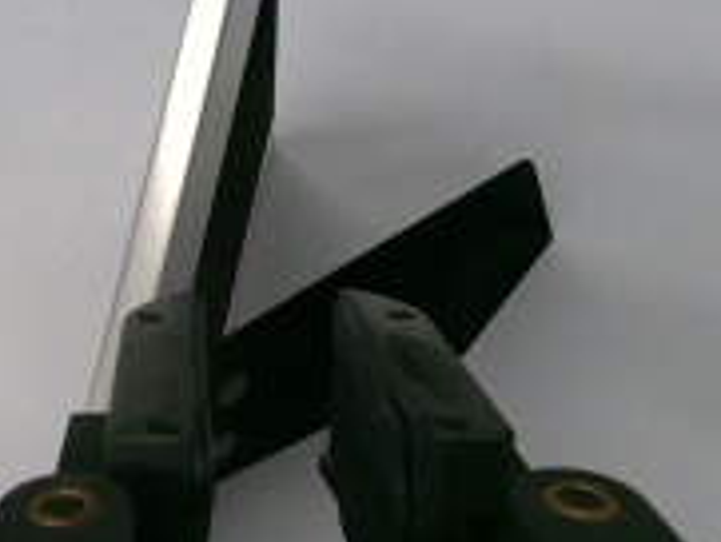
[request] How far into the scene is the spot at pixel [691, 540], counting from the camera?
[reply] 24.7 cm
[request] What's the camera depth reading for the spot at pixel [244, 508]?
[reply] 26.2 cm
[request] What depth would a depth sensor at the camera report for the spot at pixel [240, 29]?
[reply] 13.4 cm
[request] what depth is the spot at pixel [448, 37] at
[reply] 29.3 cm
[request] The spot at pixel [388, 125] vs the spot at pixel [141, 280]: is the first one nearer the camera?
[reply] nope
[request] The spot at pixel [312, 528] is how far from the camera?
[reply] 25.8 cm
